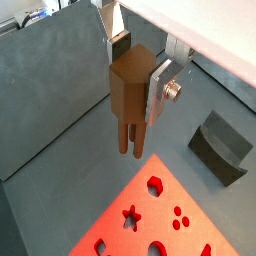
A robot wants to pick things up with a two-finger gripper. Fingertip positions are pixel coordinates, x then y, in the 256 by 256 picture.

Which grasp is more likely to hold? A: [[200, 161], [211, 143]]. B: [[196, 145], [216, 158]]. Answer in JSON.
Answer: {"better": "A", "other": "too_narrow"}

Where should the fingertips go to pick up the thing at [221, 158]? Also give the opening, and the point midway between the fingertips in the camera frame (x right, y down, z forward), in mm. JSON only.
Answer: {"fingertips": [[186, 134], [212, 139]], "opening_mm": 64, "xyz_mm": [187, 15, 393]}

